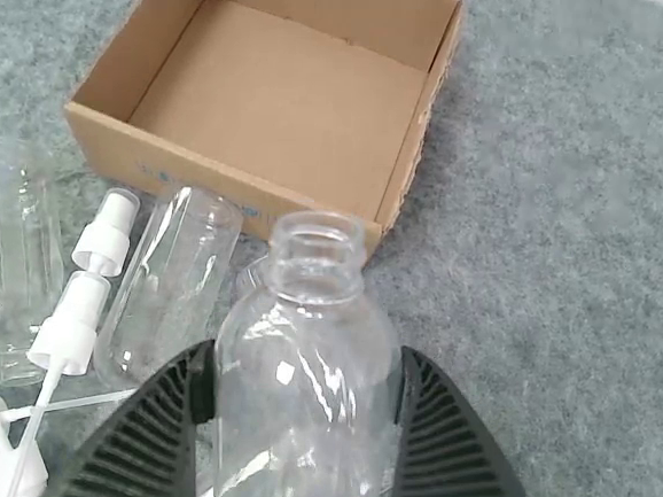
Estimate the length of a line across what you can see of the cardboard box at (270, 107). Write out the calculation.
Actual span ≈ 17.2 cm
Edge pixels: (84, 82), (426, 128)
Span in the image = sqrt((426 - 84)^2 + (128 - 82)^2) = 345 px
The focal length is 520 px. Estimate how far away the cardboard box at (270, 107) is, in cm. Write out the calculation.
Distance from the camera = focal length * actual span / span in the image = 520 * 17.2 / 345 = 25.9 cm
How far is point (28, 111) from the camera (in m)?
0.30
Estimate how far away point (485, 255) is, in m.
0.29
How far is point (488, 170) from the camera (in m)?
0.31
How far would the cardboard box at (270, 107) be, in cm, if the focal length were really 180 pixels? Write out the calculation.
Distance from the camera = focal length * actual span / span in the image = 180 * 17.2 / 345 = 9.0 cm
